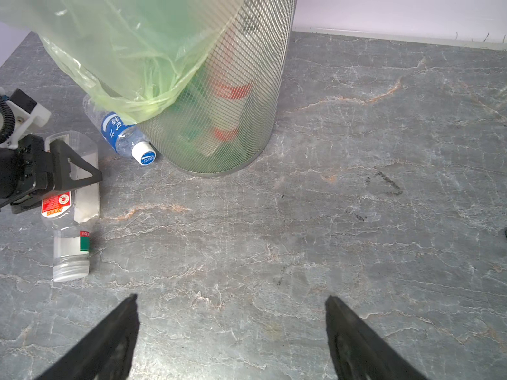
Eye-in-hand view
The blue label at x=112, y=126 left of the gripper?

yes

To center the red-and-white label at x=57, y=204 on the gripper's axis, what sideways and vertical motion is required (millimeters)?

The in-plane displacement from the gripper axis to the red-and-white label at x=57, y=204 amounts to 236 mm left and 60 mm down.

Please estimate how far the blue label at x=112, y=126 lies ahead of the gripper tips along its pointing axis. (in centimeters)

27.7 cm along the approach axis.

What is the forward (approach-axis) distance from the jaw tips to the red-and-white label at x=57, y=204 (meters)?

0.185 m or so.

